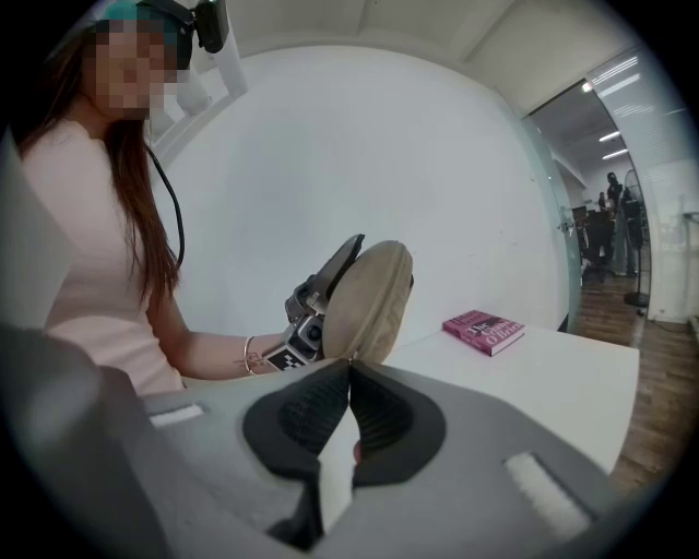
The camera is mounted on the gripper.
Query: Camera-to-surface at (270, 132) range?
Result: 46.1 cm
Query: Camera-to-surface at (358, 407) range?
Result: 9.4 cm
Query: Camera-to-surface at (360, 146) range?
Result: 53.4 cm
Query: Camera-to-surface at (230, 254) range?
Result: 45.1 cm
Query: Camera-to-surface at (417, 308) range?
Result: 57.1 cm
Query: Camera-to-surface at (298, 261) range?
Result: 49.2 cm
